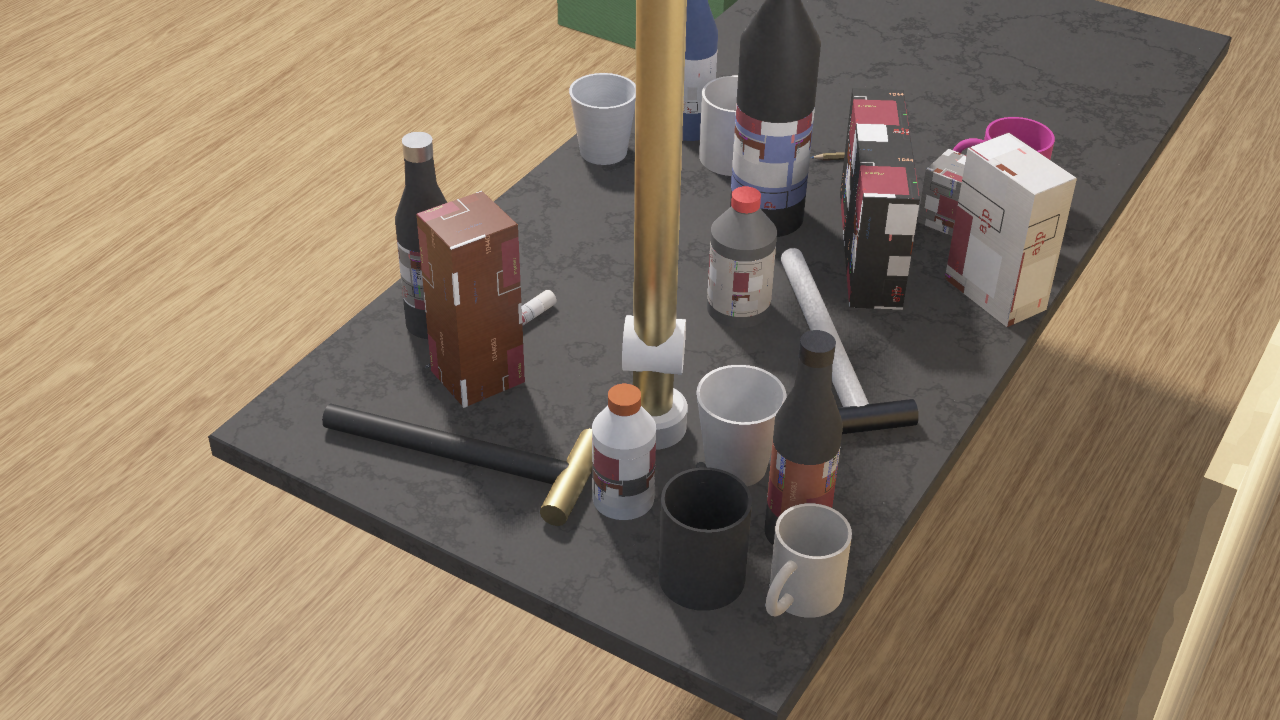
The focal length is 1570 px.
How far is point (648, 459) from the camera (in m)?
1.441
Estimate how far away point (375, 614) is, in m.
2.260
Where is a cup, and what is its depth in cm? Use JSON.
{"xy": [739, 404], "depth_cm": 152.8}
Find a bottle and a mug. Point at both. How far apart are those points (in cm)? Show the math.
Bottle: at (806, 434), depth ≈ 135.5 cm
Mug: at (700, 554), depth ≈ 134.8 cm
Offset in the image plane ≈ 13.8 cm
Depth offset = 135.5 - 134.8 = 0.7 cm
Total distance = sqrt(offset in the image plane^2 + depth offset^2) = sqrt(13.8^2 + 0.7^2) = 13.8 cm
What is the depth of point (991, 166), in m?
1.635
